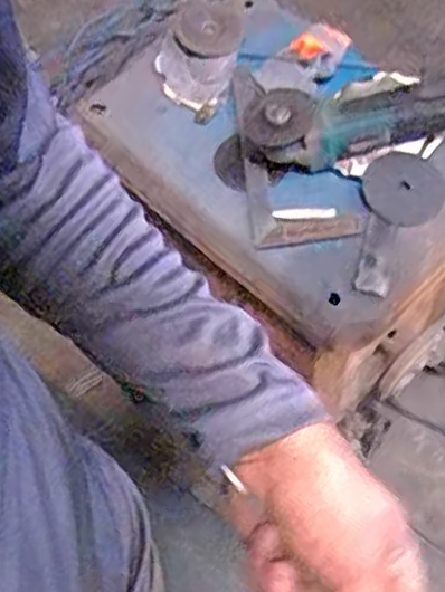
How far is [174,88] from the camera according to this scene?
1152mm

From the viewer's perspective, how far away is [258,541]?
14.49 inches

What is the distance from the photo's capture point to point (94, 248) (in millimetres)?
424

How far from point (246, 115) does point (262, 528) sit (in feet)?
2.591

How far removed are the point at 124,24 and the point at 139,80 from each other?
101mm

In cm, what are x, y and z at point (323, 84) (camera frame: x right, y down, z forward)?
(14.4, -29.4, 113.0)

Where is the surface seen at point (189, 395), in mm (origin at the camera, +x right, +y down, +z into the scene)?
(-17, 52, 397)

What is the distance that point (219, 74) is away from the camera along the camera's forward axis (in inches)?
44.44

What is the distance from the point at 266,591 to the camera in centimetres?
36.1

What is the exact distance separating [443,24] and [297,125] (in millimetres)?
1473

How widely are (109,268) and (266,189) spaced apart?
2.051ft

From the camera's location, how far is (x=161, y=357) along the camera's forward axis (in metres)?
0.403

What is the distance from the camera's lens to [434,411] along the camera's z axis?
151.2 centimetres

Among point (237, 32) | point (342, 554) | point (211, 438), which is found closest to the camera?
point (342, 554)

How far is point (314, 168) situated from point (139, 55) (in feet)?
1.131

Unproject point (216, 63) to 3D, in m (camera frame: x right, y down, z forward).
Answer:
(-0.007, -0.323, 1.139)

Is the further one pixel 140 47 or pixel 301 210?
pixel 140 47

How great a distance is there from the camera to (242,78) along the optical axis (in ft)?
3.676

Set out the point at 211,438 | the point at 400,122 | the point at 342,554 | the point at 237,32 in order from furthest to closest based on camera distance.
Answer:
the point at 237,32, the point at 400,122, the point at 211,438, the point at 342,554

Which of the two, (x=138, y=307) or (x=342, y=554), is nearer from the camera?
(x=342, y=554)

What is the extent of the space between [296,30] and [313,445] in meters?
0.917

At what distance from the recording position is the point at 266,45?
3.782 feet

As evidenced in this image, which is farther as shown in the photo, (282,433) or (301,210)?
(301,210)
